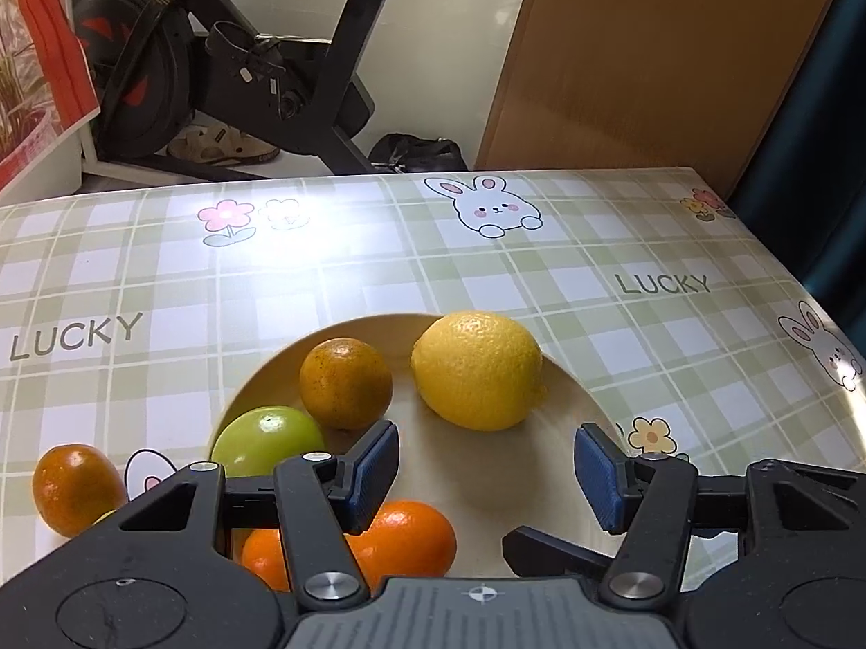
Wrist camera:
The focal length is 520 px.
### need width of the large yellow lemon located at (477, 363)
[cm] Round it. Don't use digits.
Six centimetres

### In terms of distance to the camera, which is greater: the exercise bike or the green checked cloth?
The exercise bike

### Please tell me the depth of the large yellow lemon located at (477, 363) as seen from the camera. [cm] Round it. Don't use digits.
Twenty-two centimetres

